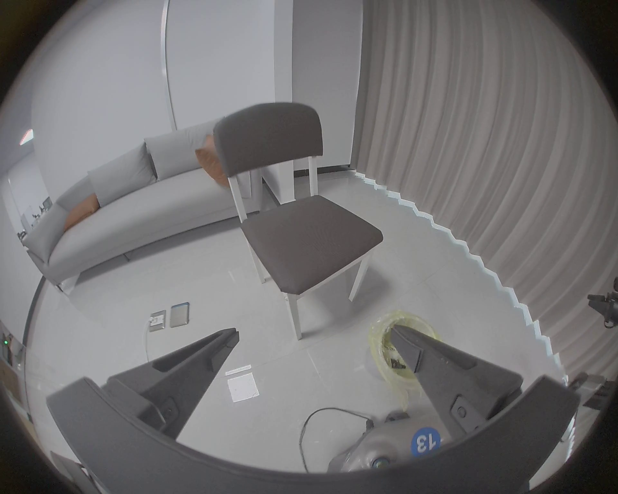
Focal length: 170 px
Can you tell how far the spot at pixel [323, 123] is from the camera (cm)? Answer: 162.1 cm, roughly.
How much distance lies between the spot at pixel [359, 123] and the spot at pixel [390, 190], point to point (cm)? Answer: Around 94.0 cm, point to point.
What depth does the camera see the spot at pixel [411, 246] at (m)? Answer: I'd estimate 1.118 m.
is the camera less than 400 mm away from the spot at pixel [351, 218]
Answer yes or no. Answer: no
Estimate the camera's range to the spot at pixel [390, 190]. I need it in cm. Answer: I'd say 169.6 cm.
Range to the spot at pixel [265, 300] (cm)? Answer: Depth: 82.3 cm.
